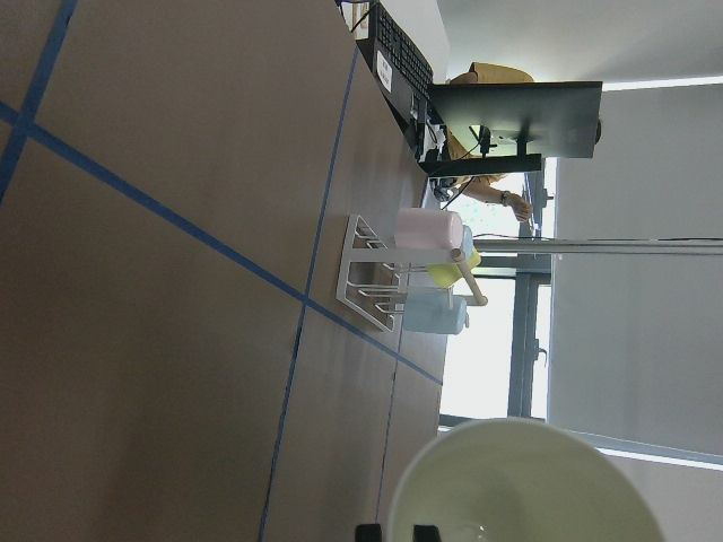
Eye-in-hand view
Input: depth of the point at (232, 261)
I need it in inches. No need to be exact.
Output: 21 inches.
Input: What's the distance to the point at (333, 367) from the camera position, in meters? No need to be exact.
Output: 0.76 meters.
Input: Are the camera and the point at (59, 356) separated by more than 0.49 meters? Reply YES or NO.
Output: NO.
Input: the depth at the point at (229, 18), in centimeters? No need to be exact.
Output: 51 centimeters.
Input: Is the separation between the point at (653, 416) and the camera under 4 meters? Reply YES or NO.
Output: YES.
